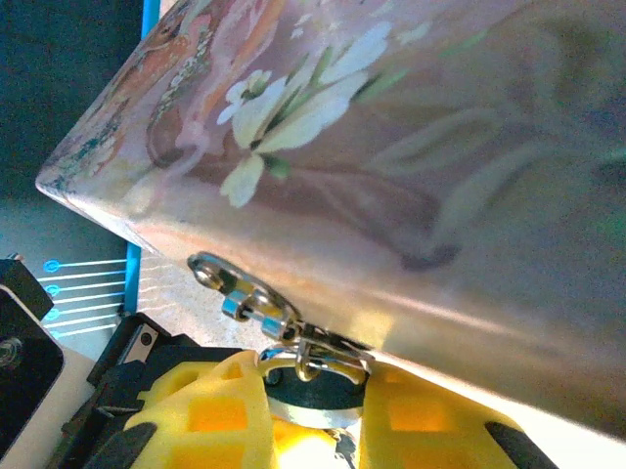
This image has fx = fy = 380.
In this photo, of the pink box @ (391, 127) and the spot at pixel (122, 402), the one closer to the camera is the pink box @ (391, 127).
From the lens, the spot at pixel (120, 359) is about 6.5 in away.
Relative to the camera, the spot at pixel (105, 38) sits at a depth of 18.8 in.
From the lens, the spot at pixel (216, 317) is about 14.8 in away.
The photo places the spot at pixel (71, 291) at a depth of 21.5 in.
